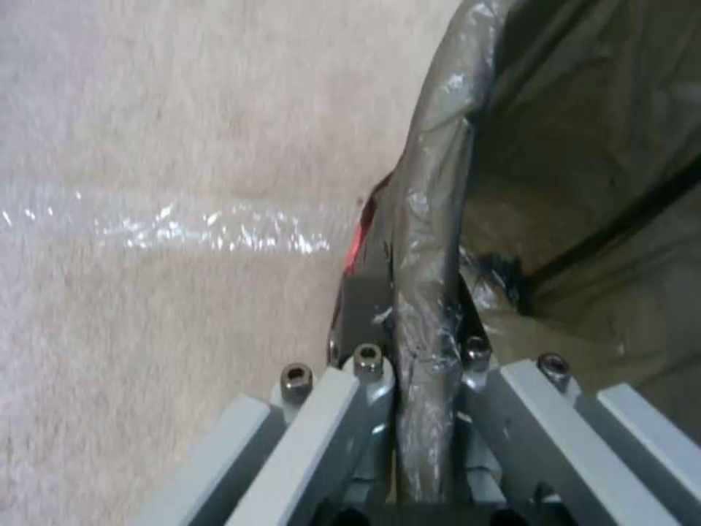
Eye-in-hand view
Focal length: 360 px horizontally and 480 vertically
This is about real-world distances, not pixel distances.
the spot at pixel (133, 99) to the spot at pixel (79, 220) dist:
10.1 cm
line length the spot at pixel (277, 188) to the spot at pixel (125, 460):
20.5 cm
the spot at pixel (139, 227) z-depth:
29.7 cm
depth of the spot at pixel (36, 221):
27.7 cm
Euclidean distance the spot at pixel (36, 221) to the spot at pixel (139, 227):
7.3 cm
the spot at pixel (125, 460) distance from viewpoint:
24.9 cm
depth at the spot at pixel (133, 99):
33.0 cm
